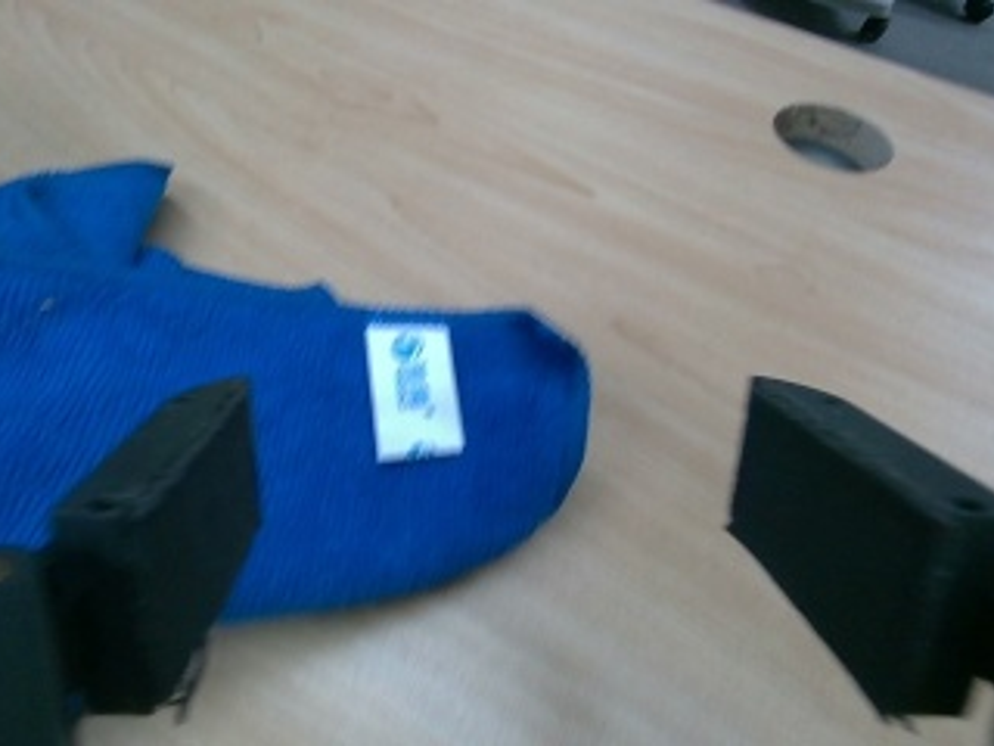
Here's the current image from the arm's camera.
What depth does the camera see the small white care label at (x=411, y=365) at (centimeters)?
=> 16.9 centimeters
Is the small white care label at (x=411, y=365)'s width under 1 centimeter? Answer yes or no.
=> no
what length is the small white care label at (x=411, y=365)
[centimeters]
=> 3.5 centimeters
